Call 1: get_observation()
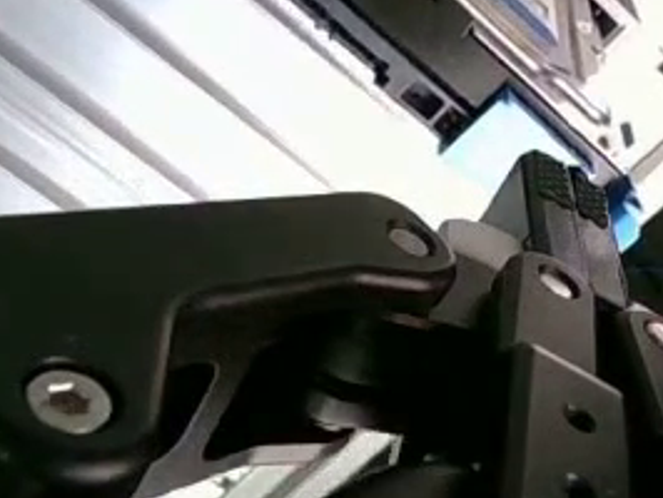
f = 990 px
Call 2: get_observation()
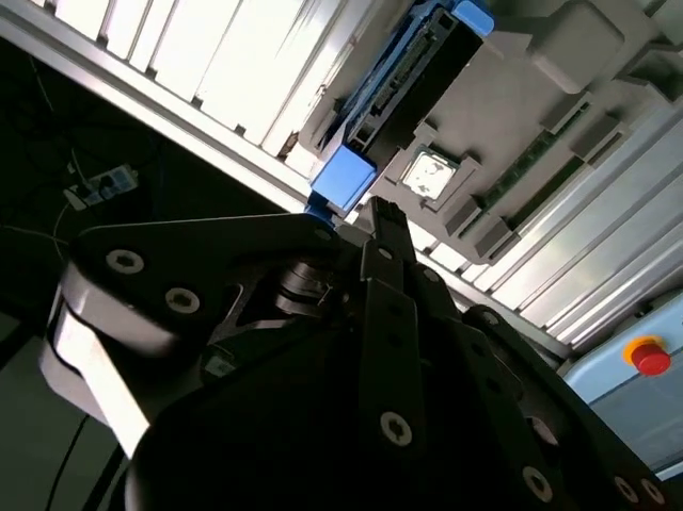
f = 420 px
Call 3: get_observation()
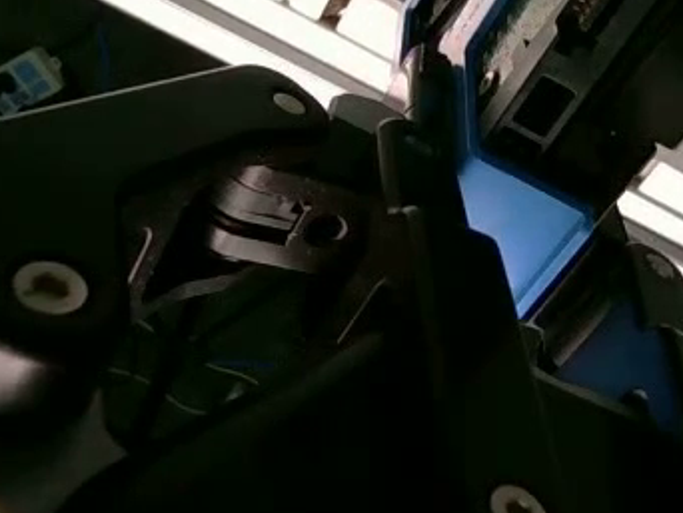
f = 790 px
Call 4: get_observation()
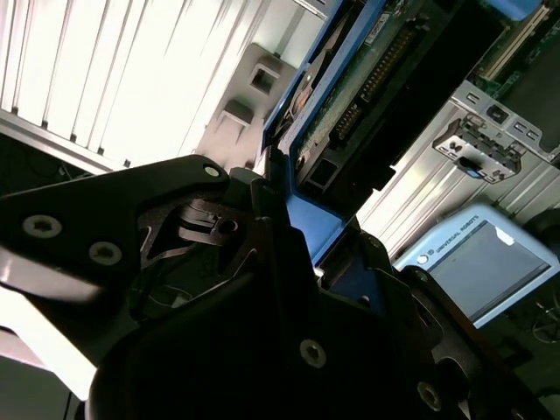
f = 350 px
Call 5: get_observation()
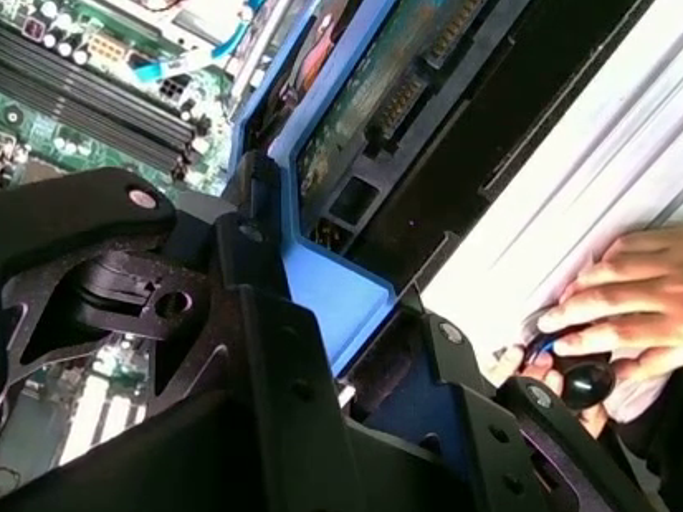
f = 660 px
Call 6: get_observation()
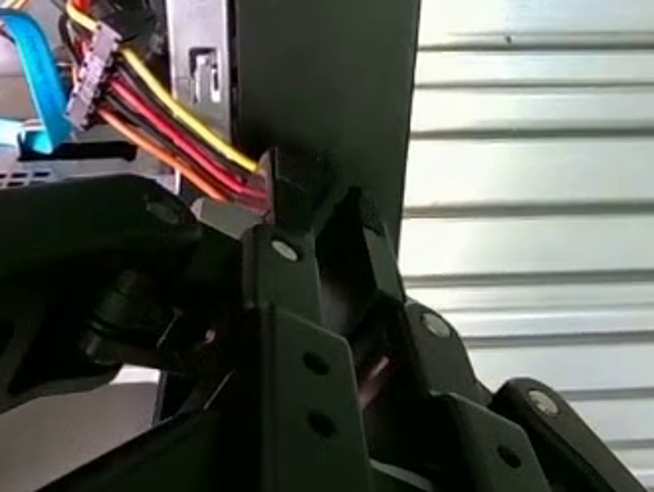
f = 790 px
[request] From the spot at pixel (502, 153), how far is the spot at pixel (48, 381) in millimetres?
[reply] Approx. 303 mm.
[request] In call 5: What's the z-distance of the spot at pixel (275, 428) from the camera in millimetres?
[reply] Approx. 75 mm.
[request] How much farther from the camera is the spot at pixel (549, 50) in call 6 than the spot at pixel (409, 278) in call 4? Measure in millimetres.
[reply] 229 mm.
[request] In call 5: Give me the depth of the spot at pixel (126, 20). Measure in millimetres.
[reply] Approx. 357 mm.
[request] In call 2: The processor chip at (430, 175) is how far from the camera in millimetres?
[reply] Approx. 341 mm.
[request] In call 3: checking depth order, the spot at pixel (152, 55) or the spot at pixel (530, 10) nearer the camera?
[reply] The spot at pixel (530, 10).
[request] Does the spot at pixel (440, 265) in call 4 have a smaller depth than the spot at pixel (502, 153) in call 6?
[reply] No.
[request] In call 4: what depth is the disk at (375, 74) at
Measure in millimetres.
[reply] Approx. 114 mm.
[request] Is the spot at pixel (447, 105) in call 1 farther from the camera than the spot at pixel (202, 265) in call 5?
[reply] Yes.
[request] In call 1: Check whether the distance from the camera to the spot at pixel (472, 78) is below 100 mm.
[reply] No.
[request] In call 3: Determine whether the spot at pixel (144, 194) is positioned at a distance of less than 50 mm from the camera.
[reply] No.
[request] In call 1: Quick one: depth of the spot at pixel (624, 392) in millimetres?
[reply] Approx. 113 mm.
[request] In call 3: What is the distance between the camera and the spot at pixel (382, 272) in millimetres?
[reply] Approx. 96 mm.
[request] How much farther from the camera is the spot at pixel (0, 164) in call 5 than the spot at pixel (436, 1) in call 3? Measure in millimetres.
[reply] 170 mm.
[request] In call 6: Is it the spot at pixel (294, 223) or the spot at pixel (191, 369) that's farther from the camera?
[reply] The spot at pixel (294, 223).
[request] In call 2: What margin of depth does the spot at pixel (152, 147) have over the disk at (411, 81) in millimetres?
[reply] Approx. 1019 mm.
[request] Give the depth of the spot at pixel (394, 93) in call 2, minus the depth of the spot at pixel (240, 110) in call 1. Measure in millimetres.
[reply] -198 mm.
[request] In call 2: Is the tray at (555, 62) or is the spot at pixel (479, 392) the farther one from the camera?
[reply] The tray at (555, 62).
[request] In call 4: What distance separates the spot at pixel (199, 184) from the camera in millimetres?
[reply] Approx. 101 mm.
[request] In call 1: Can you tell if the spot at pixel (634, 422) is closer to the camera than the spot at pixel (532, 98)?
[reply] Yes.
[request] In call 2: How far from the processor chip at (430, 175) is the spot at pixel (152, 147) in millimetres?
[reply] Approx. 1079 mm.
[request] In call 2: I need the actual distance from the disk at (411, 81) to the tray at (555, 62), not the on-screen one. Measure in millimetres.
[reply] Approx. 64 mm.
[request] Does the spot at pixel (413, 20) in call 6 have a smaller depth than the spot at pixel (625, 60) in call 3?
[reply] No.
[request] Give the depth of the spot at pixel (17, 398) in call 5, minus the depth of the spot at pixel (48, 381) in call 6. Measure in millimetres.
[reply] 315 mm.
